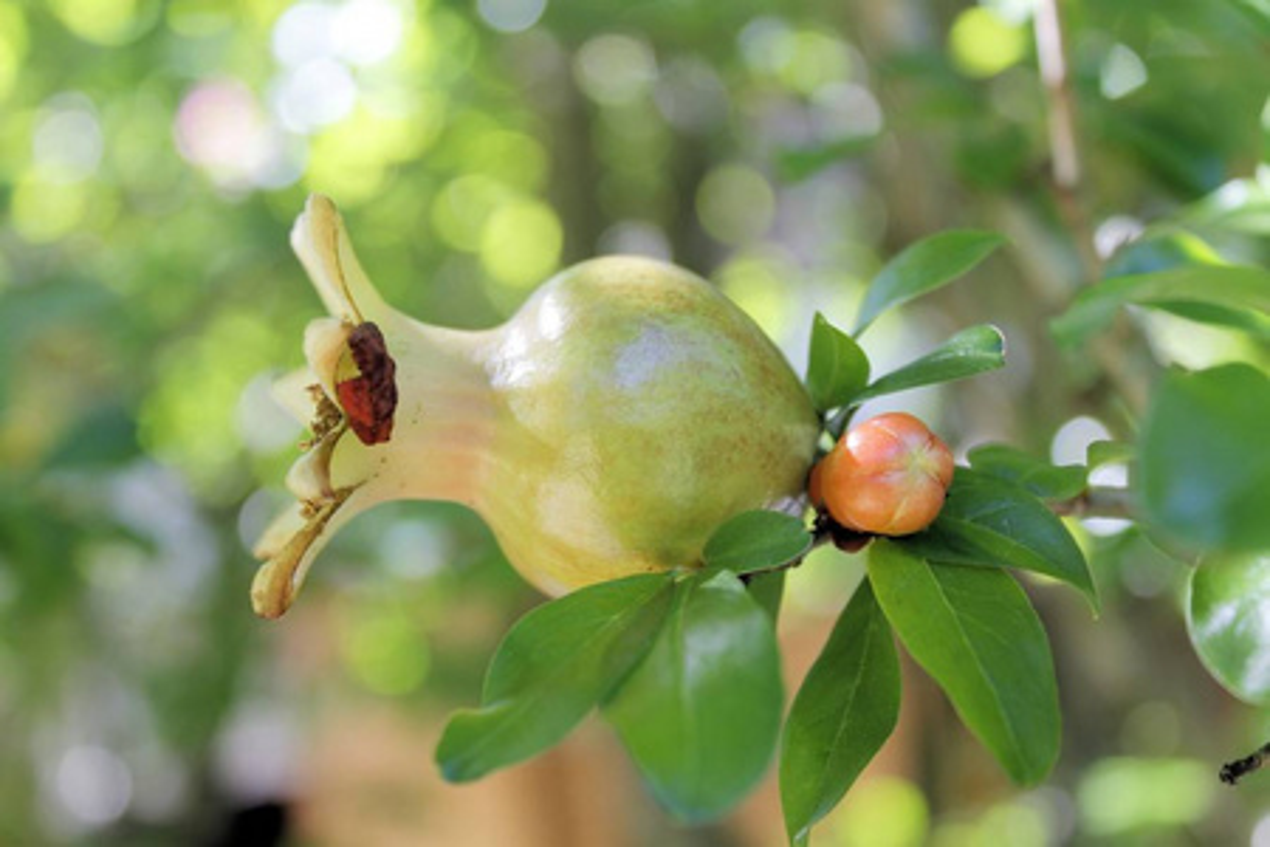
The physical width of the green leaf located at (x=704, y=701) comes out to 14 millimetres.
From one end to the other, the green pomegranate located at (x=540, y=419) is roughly 54 millimetres.
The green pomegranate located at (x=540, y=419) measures 31 millimetres across.
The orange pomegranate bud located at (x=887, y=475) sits 222 millimetres from the camera.
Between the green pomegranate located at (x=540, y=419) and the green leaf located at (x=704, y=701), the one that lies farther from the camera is the green pomegranate.
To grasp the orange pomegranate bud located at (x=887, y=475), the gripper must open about 12 millimetres.
